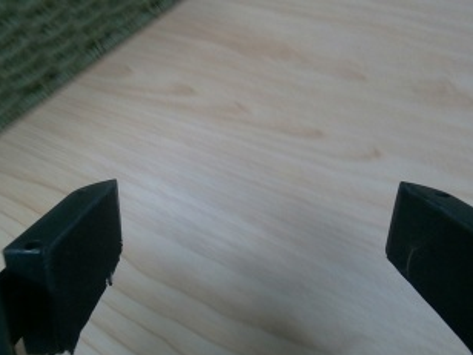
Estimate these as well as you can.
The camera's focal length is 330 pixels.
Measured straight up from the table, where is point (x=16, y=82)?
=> 2.0 cm
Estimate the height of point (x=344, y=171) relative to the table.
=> 0.0 cm
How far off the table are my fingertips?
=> 4.8 cm
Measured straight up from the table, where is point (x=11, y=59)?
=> 3.2 cm
